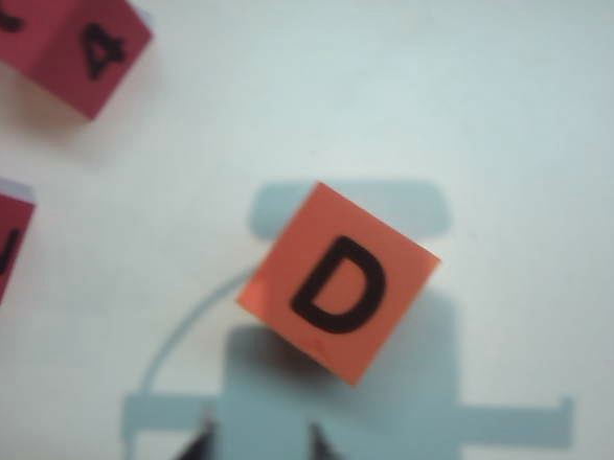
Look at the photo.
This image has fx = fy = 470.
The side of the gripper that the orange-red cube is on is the right.
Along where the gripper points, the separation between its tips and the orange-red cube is 7 centimeters.
